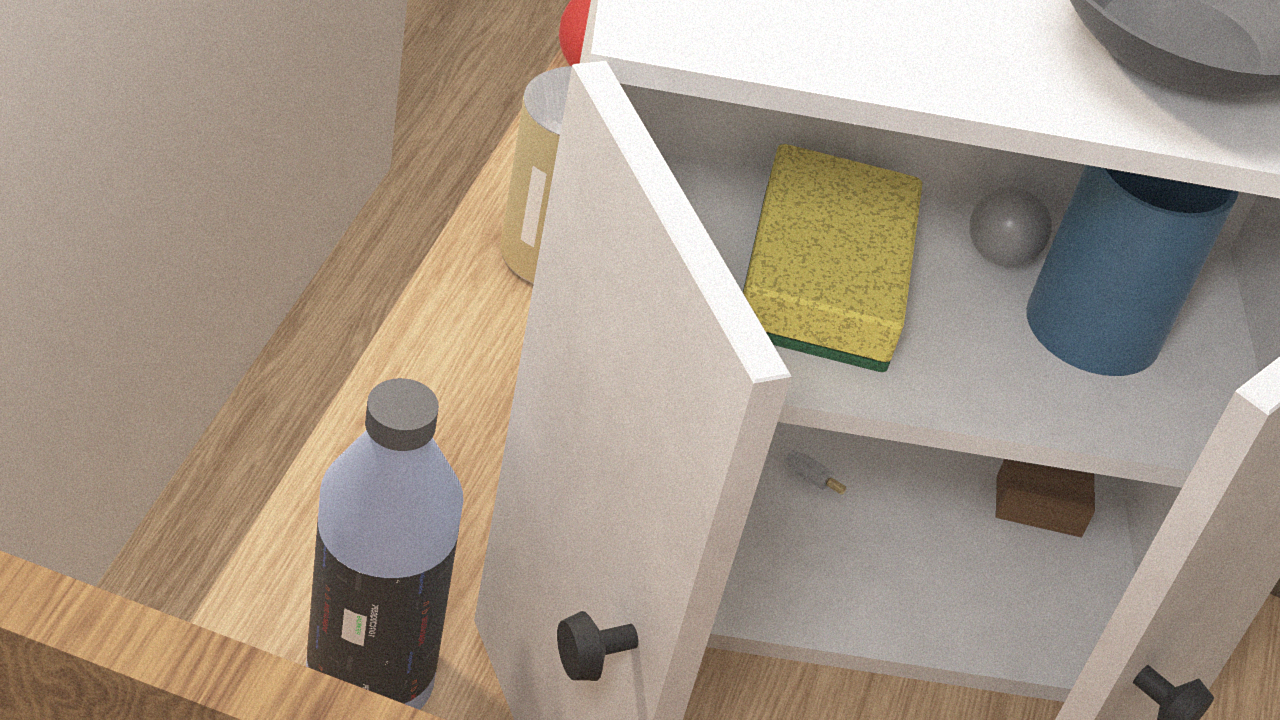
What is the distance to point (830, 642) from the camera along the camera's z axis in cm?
100.5

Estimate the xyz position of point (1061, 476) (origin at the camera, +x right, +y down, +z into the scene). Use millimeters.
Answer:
(233, 64, 1082)

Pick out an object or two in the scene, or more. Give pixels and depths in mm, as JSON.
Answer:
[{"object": "mug", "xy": [1123, 267], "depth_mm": 883}, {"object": "plug", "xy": [814, 471], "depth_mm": 1074}]

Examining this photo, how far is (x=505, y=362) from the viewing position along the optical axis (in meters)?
1.124

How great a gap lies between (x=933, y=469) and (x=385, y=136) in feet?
4.394

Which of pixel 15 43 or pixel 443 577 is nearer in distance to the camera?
pixel 443 577

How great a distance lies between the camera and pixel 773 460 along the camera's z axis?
3.573 ft

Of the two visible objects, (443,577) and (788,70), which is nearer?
(788,70)

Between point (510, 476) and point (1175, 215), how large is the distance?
12.52 inches

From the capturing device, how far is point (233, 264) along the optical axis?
1.948 metres

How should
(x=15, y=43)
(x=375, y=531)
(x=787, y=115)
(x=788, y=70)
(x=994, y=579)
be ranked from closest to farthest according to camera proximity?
1. (x=788, y=70)
2. (x=375, y=531)
3. (x=787, y=115)
4. (x=994, y=579)
5. (x=15, y=43)

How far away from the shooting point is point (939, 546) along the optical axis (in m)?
1.065

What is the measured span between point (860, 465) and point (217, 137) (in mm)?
894

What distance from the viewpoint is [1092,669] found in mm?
787

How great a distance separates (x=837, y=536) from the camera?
1057 mm

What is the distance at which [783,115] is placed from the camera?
97.0 cm

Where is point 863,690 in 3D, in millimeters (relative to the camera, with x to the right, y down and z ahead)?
(114, 169, 1002)

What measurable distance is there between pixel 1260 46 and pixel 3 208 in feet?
3.065
